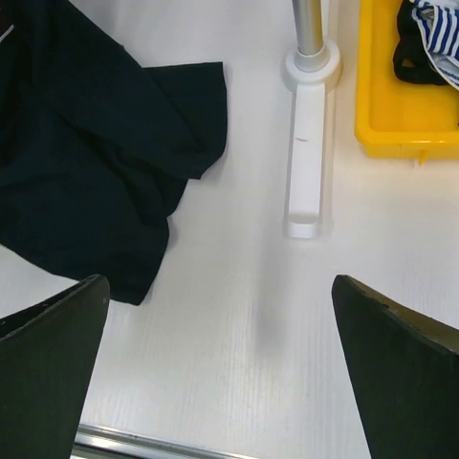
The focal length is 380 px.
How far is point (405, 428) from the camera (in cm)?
9.1
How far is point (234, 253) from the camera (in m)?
0.373
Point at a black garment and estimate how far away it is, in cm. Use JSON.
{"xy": [67, 157], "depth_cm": 38.7}
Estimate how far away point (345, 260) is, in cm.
35.0
